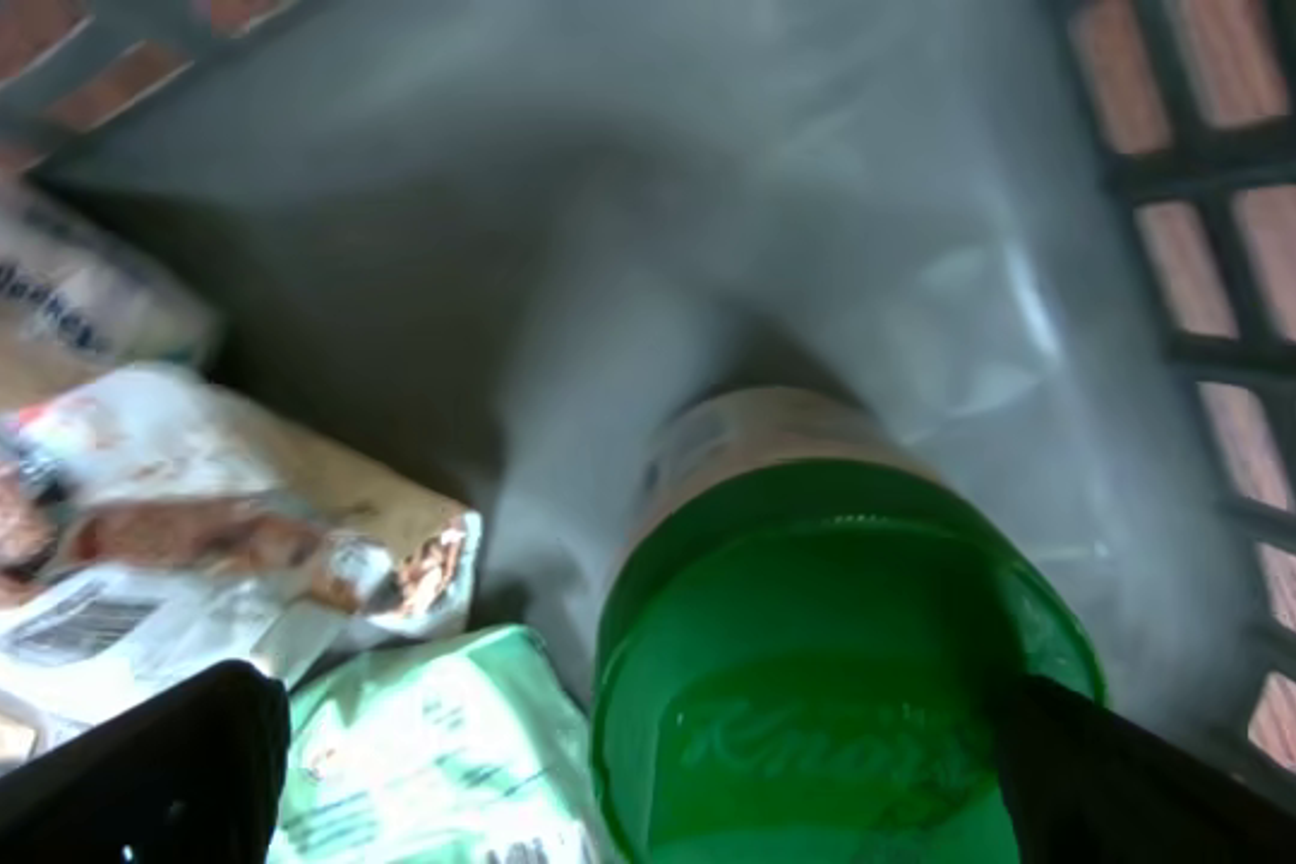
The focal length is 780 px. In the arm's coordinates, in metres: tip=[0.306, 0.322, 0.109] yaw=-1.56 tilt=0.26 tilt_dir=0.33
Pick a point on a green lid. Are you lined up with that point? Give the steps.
Green lid: at (829, 649)
Where the gripper would land: (628, 709)
Gap right in the picture ≈ 0.022 m
Gap up in the picture ≈ 0.012 m
Picture right, in the arm's axes = (cos(yaw), sin(yaw)) = (cos(-1.56), sin(-1.56)) = (0.011, -1.000)
Picture up, in the arm's axes = (-sin(yaw), cos(yaw)) = (1.000, 0.011)
Move = gap right · picture right + gap up · picture up = 0.022 · (0.011, -1.000) + 0.012 · (1.000, 0.011) = (0.012, -0.022) m
Target = tip + move = (0.306, 0.322) + (0.012, -0.022) = (0.318, 0.300) m
Length of the move = √(0.012² + (-0.022)²) = 0.025 m
Lined up (within 0.02 m)? 0.025 ≥ 0.02, so no
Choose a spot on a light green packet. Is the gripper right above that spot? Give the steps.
Light green packet: at (442, 745)
Where the gripper would land: (628, 709)
Gap right in the picture ≈ -0.047 m
Gap up in the picture ≈ -0.052 m
Picture right, in the arm's axes = (cos(yaw), sin(yaw)) = (cos(-1.56), sin(-1.56)) = (0.011, -1.000)
Picture up, in the arm's axes = (-sin(yaw), cos(yaw)) = (1.000, 0.011)
Move = gap right · picture right + gap up · picture up = -0.047 · (0.011, -1.000) + (-0.052) · (1.000, 0.011) = (-0.053, 0.046) m
Target = tip + move = (0.306, 0.322) + (-0.053, 0.046) = (0.253, 0.368) m
Length of the move = √((-0.053)² + 0.046²) = 0.070 m
Lined up (within 0.02 m)? 0.070 ≥ 0.02, so no
